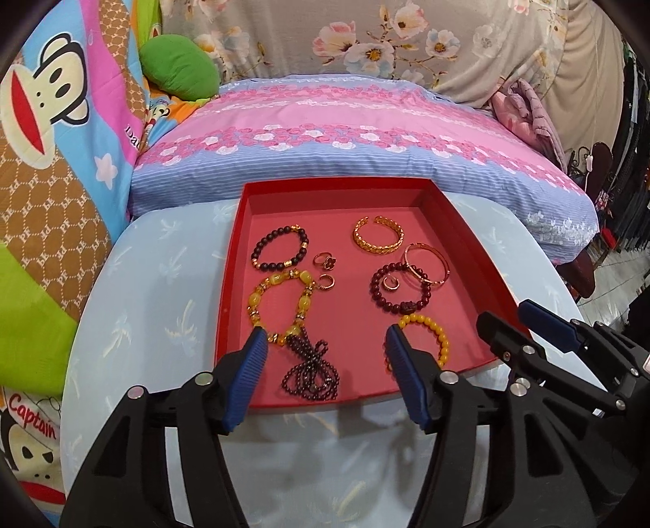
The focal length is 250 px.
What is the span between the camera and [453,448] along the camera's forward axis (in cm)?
4.3

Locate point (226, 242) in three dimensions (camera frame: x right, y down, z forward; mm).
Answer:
(-115, -25, 277)

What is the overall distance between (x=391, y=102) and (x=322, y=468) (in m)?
0.868

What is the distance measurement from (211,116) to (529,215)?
78.6 centimetres

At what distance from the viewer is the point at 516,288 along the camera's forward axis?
23.9cm

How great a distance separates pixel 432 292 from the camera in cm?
23.7

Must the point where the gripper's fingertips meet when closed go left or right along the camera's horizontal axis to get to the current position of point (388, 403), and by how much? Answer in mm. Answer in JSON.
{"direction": "right", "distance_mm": 49}

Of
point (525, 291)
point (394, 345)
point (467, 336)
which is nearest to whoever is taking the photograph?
point (394, 345)

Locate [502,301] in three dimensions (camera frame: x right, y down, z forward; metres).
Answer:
(0.162, 0.035, 0.184)

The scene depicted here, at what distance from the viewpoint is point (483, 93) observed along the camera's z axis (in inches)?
30.57

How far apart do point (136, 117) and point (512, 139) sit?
1.175m

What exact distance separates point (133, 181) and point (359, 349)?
1.443 ft

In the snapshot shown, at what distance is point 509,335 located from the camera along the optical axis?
4.13 inches

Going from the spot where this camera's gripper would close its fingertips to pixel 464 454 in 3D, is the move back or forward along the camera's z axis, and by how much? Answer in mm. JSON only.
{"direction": "back", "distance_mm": 91}

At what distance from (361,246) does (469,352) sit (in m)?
0.160

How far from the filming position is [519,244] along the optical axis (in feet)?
0.966

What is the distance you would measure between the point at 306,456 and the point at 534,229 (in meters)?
0.609

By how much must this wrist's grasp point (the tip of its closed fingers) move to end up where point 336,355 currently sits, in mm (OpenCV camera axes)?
(10, 40, 63)

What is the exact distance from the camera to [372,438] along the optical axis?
0.150 meters

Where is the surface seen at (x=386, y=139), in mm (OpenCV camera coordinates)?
(118, -236, 424)

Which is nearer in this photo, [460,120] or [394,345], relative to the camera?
[394,345]

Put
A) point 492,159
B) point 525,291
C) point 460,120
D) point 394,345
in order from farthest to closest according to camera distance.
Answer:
point 460,120, point 492,159, point 525,291, point 394,345

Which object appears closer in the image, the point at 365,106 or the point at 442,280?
the point at 442,280

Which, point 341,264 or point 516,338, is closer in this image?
point 516,338

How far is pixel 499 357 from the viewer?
0.337 ft

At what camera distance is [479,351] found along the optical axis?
19.1 centimetres

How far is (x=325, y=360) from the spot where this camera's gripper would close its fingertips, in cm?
6.5
